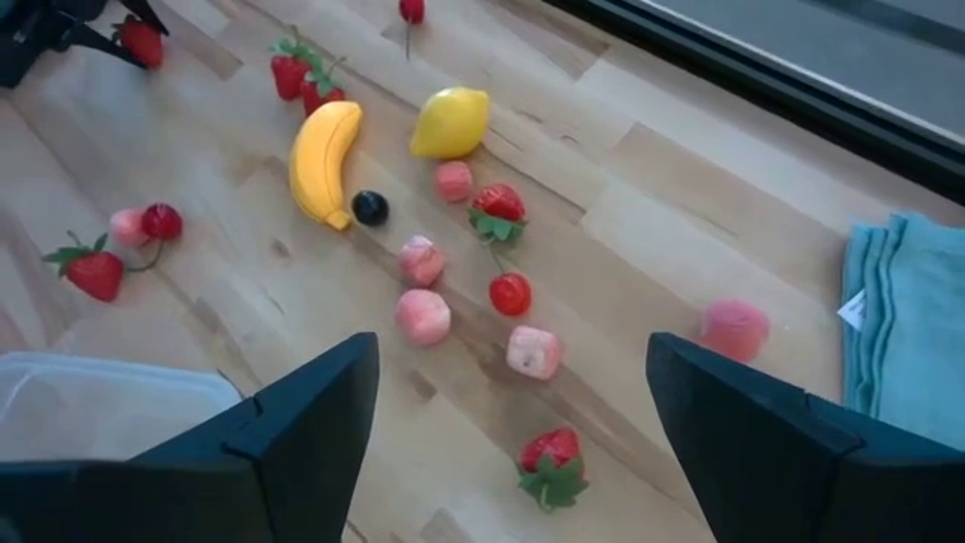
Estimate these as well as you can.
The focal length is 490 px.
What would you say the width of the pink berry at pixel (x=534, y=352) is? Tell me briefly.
I'd say 2.9cm.
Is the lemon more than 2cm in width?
yes
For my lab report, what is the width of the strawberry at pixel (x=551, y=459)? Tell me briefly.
Somewhere near 3.1cm.
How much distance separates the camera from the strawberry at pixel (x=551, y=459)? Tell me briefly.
Approximately 23.9cm.
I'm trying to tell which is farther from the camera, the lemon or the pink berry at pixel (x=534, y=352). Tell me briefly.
My answer is the lemon.
